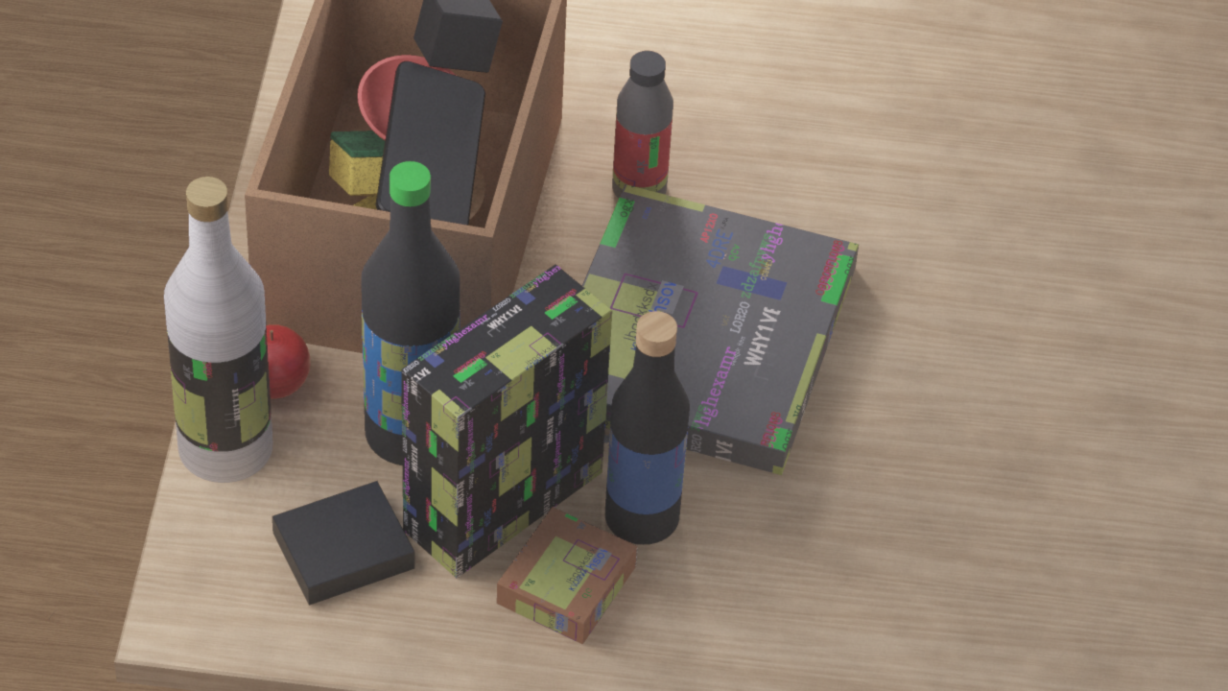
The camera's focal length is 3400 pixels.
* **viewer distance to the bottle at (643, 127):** 2.8m
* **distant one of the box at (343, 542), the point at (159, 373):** The point at (159, 373)
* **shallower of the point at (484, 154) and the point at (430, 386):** The point at (430, 386)
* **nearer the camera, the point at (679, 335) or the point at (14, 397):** The point at (679, 335)
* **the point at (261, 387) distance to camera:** 2.7m
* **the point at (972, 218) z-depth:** 2.9m
